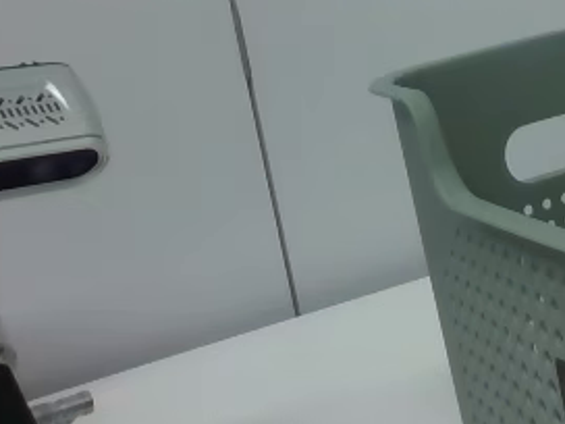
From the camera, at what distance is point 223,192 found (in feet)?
2.895

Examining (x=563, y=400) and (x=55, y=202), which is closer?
(x=563, y=400)

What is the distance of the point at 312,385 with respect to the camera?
75.5 centimetres

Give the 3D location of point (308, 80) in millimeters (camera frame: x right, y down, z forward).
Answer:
(18, -93, 881)

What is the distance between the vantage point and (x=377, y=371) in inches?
29.72

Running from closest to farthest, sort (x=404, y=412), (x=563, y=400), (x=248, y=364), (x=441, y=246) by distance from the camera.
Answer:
(x=563, y=400)
(x=441, y=246)
(x=404, y=412)
(x=248, y=364)

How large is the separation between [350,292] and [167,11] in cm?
24.6

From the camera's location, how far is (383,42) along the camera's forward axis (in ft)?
2.922

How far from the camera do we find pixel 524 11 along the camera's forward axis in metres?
0.915

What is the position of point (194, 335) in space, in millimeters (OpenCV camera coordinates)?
(-62, 86, 899)

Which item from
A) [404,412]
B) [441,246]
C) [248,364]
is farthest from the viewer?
[248,364]

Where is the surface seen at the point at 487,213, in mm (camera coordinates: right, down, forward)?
(69, 0, 424)

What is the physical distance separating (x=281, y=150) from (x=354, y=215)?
0.244 ft

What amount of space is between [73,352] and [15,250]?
0.270 ft

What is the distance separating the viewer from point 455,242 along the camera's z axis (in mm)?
468

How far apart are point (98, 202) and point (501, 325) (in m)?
0.459

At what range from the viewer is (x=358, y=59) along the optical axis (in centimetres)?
88.8

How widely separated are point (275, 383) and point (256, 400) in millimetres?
24

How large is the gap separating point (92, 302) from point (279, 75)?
201 mm

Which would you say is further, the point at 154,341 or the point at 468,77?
the point at 154,341

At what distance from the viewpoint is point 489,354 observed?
0.470 meters

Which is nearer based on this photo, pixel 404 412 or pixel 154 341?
pixel 404 412

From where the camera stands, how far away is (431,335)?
0.794 meters
